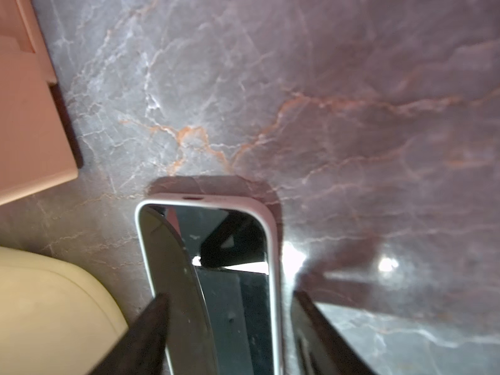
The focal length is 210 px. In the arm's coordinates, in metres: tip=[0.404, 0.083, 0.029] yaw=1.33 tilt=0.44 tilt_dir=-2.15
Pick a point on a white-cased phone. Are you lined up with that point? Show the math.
White-cased phone: at (216, 235)
Spot straight below the gripper: (237, 288)
Offset right in the image ≈ -0.011 m
Offset up in the image ≈ 0.026 m
Image right, in the arm's axes = (cos(yaw), sin(yaw)) = (cos(1.33), sin(1.33)) = (0.238, 0.971)
Image up, in the arm's axes = (-sin(yaw), cos(yaw)) = (-0.971, 0.238)
Move = offset right × image right + offset up × image up = -0.011 × (0.238, 0.971) + 0.026 × (-0.971, 0.238) = (-0.028, -0.004) m
New position = tip + move = (0.404, 0.083) + (-0.028, -0.004) = (0.376, 0.079) m
Length of the move = √((-0.028)² + (-0.004)²) = 0.028 m
Lined up (within 0.02 m)? 0.028 ≥ 0.02, so no
